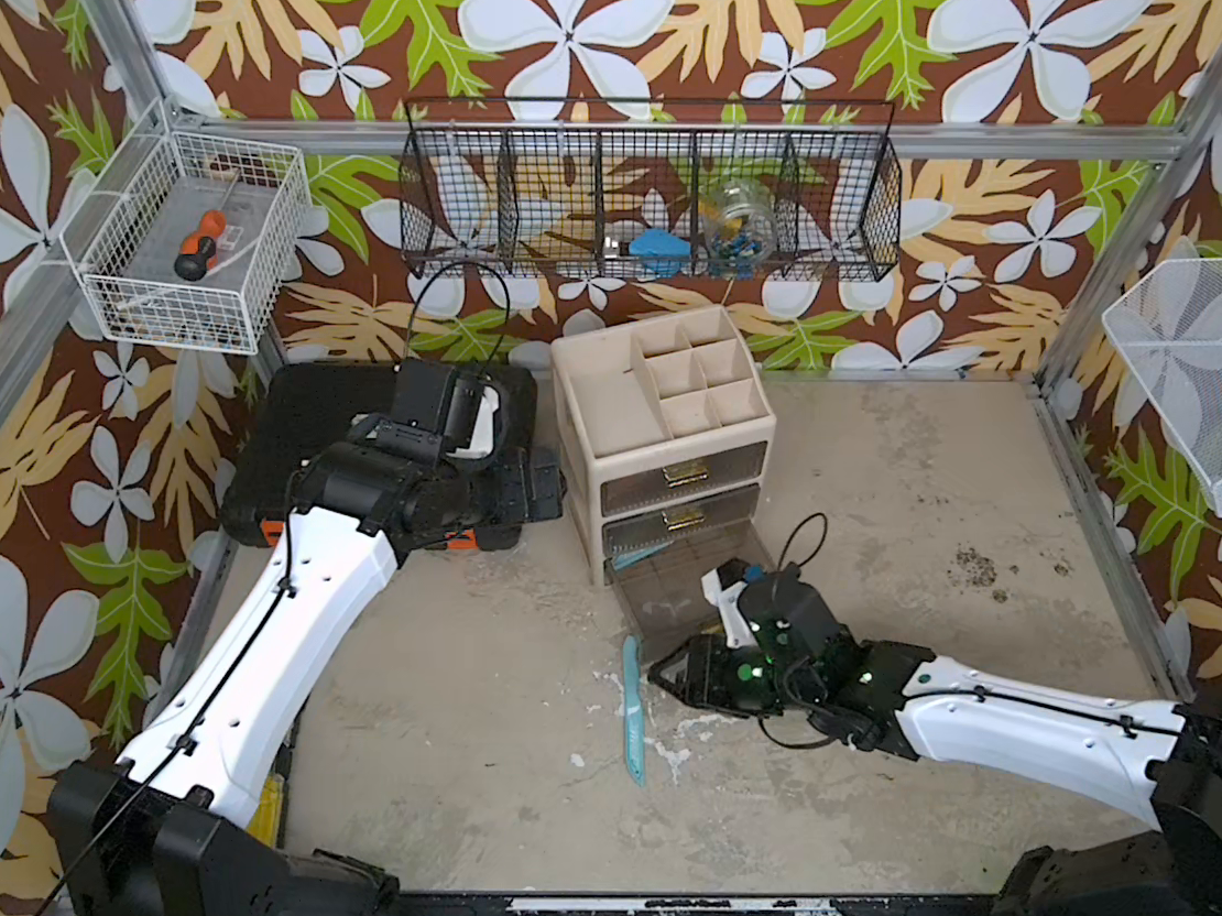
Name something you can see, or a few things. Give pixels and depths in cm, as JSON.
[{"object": "blue item in basket", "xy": [659, 249], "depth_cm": 96.9}]
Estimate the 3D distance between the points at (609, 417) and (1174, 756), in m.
0.566
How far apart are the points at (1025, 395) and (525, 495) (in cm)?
87.8
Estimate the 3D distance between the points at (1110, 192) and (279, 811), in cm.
121.3
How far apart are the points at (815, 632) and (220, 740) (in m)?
0.433
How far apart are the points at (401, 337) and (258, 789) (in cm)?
86.4
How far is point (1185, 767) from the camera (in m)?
0.444
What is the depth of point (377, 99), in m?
0.928
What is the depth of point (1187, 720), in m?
0.472
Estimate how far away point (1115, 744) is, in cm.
48.2
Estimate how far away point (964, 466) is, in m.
1.134
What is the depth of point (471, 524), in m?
0.674
